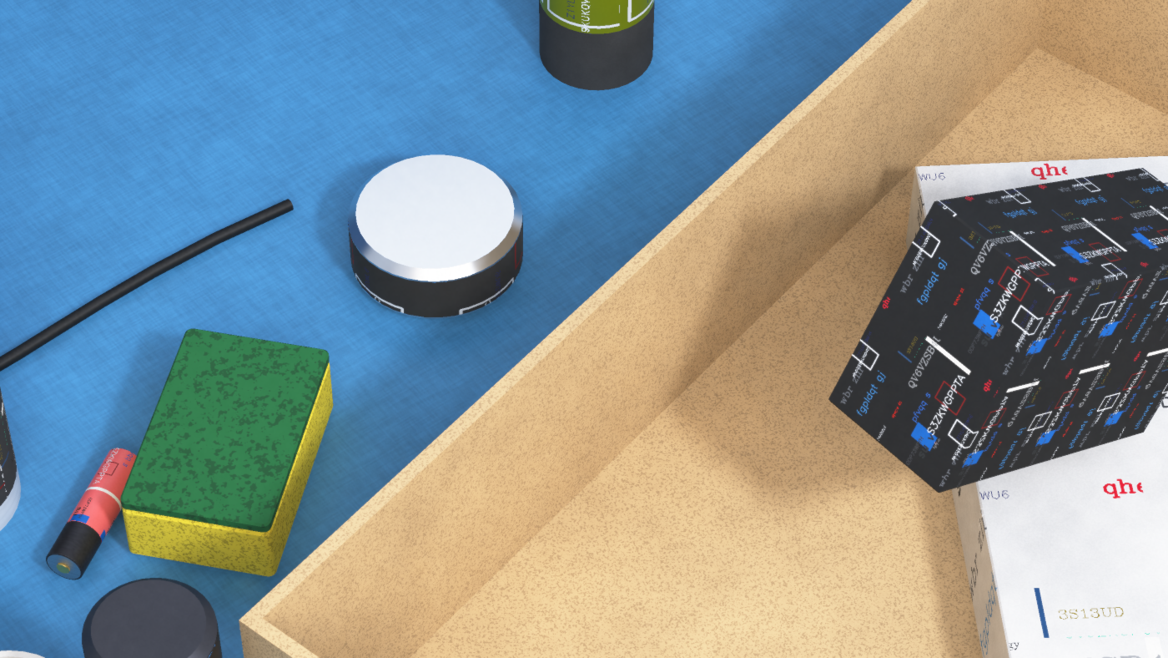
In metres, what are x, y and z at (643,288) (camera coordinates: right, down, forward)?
(0.026, -0.018, 1.343)

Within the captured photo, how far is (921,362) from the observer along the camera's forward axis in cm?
122.1

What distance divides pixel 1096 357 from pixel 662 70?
40.3 centimetres

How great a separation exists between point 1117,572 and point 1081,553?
0.69 inches

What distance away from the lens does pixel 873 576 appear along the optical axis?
136.5cm

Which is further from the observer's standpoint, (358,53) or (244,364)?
(358,53)

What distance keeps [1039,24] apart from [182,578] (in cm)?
54.5

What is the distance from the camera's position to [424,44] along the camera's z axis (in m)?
1.599

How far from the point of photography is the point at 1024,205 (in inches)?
48.85

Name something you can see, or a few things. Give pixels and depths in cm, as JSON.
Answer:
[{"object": "box", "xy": [1019, 329], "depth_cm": 119.0}, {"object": "battery", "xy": [92, 517], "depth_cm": 136.6}]

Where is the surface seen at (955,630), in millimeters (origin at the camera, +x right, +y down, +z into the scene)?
(165, 134, 1345)

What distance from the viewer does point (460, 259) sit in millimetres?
1449

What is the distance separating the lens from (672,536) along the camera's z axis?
1379 mm

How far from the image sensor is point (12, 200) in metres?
1.522

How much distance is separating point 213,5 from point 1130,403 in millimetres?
569

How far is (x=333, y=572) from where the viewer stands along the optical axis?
1.234 metres

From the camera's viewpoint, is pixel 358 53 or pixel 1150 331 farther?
pixel 358 53

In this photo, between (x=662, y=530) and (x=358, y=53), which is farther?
(x=358, y=53)
